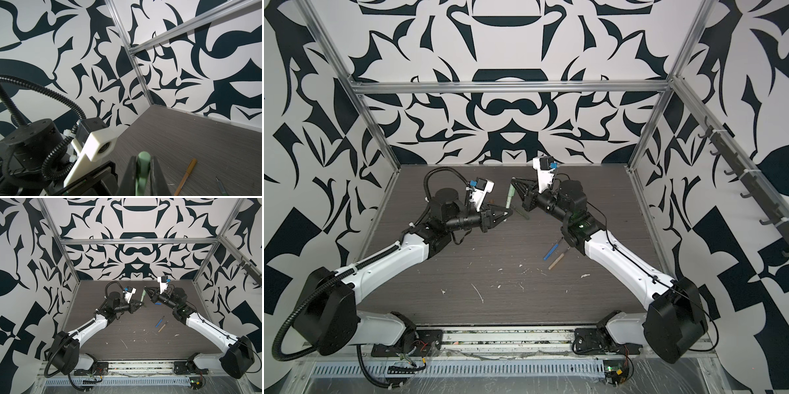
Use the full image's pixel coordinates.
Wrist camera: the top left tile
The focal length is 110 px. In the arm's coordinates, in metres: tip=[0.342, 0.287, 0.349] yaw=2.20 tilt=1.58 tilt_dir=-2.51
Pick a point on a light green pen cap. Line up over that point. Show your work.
Light green pen cap: at (143, 163)
Spot straight below the gripper: (141, 161)
Offset right in the picture ≈ 0.005 m
Offset up in the picture ≈ -0.009 m
Picture right, in the arm's axes = (cos(yaw), sin(yaw)) = (cos(2.20), sin(2.20)) = (-0.589, 0.808)
Picture up, in the arm's axes = (-sin(yaw), cos(yaw)) = (-0.808, -0.589)
Move = offset right × picture right + offset up × picture up = 0.005 × (-0.589, 0.808) + (-0.009) × (-0.808, -0.589) = (0.004, 0.009) m
Goal = tip + move = (0.342, 0.287) + (0.004, 0.009) = (0.346, 0.296) m
Length of the move = √(0.004² + 0.009²) = 0.010 m
Lined up before moving (within 0.02 m)? 0.010 < 0.02, so yes
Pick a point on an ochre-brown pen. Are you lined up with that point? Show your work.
Ochre-brown pen: at (185, 176)
Spot straight below the gripper: (141, 161)
Offset right in the picture ≈ 0.018 m
Offset up in the picture ≈ 0.161 m, ignoring height (the point only appears below the landing spot because of the viewpoint)
Picture right, in the arm's axes = (cos(yaw), sin(yaw)) = (cos(2.20), sin(2.20)) = (-0.589, 0.808)
Picture up, in the arm's axes = (-sin(yaw), cos(yaw)) = (-0.808, -0.589)
Move = offset right × picture right + offset up × picture up = 0.018 × (-0.589, 0.808) + 0.161 × (-0.808, -0.589) = (-0.141, -0.080) m
Goal = tip + move = (0.342, 0.287) + (-0.141, -0.080) = (0.201, 0.207) m
Length of the move = √((-0.141)² + (-0.080)²) = 0.162 m
Lined up (within 0.02 m)? 0.162 ≥ 0.02, so no
